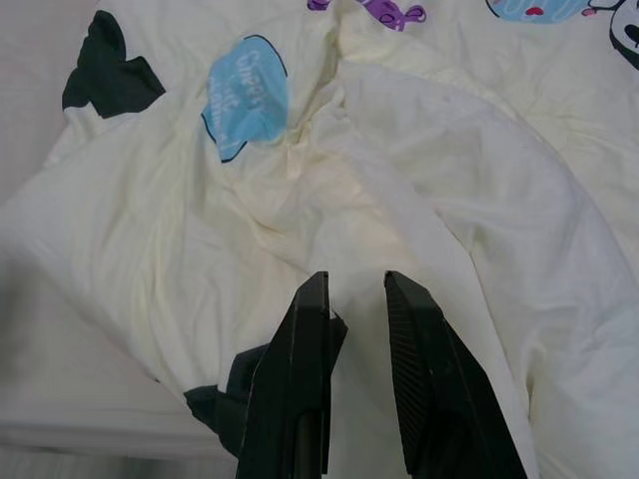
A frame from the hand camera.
In terms of depth, which comes first from the camera: the spot at x=154, y=87 or the spot at x=343, y=175? -> The spot at x=343, y=175.
I need to know if the spot at x=66, y=229 is closer than 11 cm to the camera. Write 1 for yes and 0 for no. -> 0
How distant is the spot at x=427, y=112 from the spot at x=483, y=96? -> ~2.2 cm.
distance camera the spot at x=427, y=112 -> ~16.1 cm.
How far does the spot at x=483, y=96 lie from the point of view of this shot? -> ~15.7 cm.
Guess how far the spot at x=124, y=321 is from the lens. -> ~15.9 cm.
